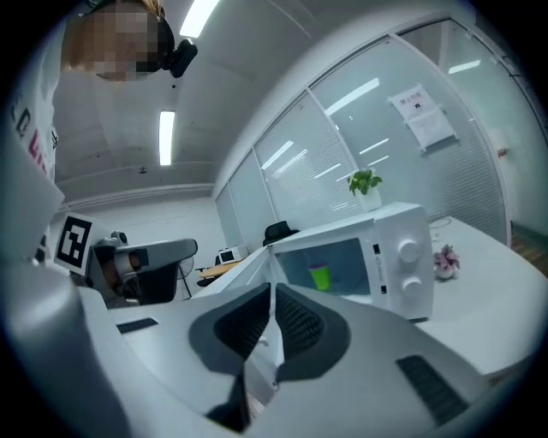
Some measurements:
### What's the distance from my viewpoint to the spot at (224, 191)?
Options: 280 cm | 135 cm
280 cm

### Who is nearer to the camera, the spot at (288, 335) or the spot at (382, 214)?
Options: the spot at (382, 214) | the spot at (288, 335)
the spot at (288, 335)

### Tell me the distance between the spot at (288, 335) and the spot at (377, 202).
Options: 42 cm | 23 cm
42 cm

### Tell me if the spot at (340, 202) is nearer to the camera than 80 cm.
Options: No | Yes
No

### How far is the spot at (171, 143) from me, looking through this camera?
Options: 58 cm | 158 cm | 261 cm | 96 cm
158 cm

### Is the spot at (249, 113) further back in the scene than the spot at (377, 202)?
Options: No | Yes
Yes

